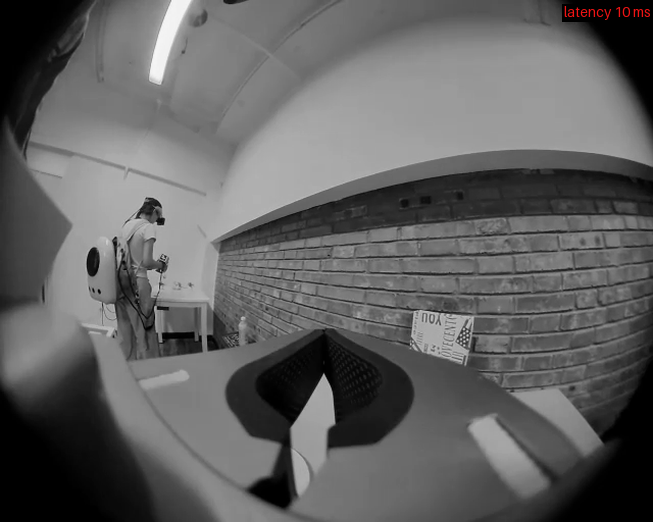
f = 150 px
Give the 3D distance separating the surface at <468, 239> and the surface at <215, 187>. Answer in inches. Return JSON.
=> {"result_in": 111.3}
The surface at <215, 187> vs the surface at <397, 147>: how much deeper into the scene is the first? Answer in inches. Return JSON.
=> {"result_in": 60.8}
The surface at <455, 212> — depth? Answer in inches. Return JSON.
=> {"result_in": 15.5}
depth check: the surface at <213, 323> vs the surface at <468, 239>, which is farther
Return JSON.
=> {"result": "surface at <213, 323>"}
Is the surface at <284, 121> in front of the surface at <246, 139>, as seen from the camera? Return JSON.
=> {"result": true}
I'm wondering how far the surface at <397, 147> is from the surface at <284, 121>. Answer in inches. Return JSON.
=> {"result_in": 44.8}
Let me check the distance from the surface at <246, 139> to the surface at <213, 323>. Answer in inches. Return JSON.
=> {"result_in": 104.2}
